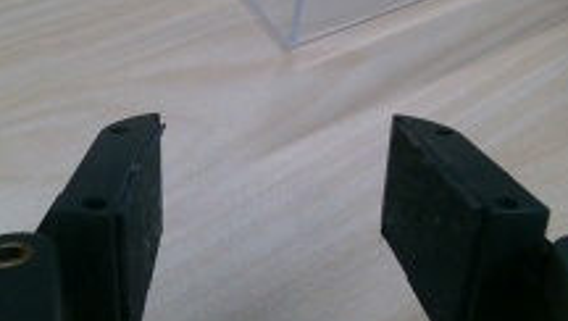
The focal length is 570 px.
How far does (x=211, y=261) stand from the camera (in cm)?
13.9

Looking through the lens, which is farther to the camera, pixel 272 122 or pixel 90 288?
pixel 272 122

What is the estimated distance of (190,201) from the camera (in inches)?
5.83

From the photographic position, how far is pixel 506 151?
0.571 ft

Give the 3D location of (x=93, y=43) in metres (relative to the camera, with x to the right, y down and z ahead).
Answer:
(-0.061, -0.037, 0.176)

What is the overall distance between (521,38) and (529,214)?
0.475 feet

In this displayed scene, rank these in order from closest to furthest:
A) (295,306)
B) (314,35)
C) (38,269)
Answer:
(38,269)
(295,306)
(314,35)

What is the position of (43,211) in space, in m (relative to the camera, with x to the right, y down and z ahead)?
(-0.061, 0.013, 0.140)

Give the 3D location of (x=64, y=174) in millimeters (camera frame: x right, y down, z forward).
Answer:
(-58, 4, 147)

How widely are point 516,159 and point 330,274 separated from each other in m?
0.071

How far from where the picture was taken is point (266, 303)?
0.135 meters

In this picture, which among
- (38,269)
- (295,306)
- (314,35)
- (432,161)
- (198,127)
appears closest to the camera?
(38,269)

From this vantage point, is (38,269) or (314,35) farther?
(314,35)

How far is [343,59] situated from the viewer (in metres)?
0.186

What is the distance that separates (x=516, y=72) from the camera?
194 mm

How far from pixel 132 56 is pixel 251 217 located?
67mm

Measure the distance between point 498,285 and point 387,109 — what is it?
0.101 m

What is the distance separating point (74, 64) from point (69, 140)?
30 mm

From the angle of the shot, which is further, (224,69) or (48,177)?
(224,69)

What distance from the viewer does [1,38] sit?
6.77 inches

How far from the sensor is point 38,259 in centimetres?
6.8

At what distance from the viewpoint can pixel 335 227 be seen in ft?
0.492

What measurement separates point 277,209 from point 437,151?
6.4 cm
